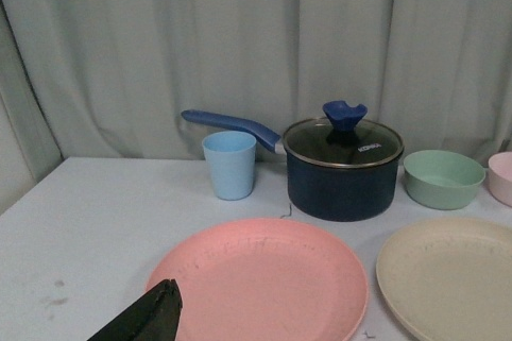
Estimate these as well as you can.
(1) quick one: gripper goes right, does it move toward the pink plate at [274, 288]? (Y/N)
Solution: N.
(2) Keeping the beige plate at [456, 277] fixed, does the gripper need to slide rightward to come in line with it? (Y/N)
Solution: Y.
(3) After the gripper moves 10cm in its pointing direction, are the fingertips beyond the point level with the pink plate at [274, 288]? (Y/N)
Solution: N.
